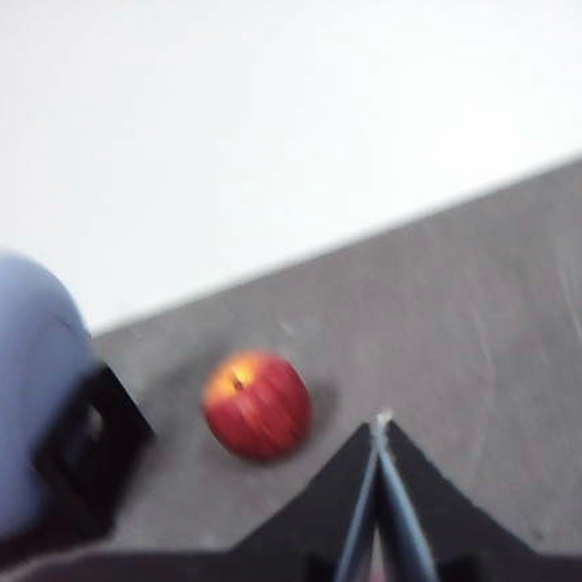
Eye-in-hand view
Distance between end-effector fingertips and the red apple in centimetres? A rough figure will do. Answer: Estimated at 30 cm.
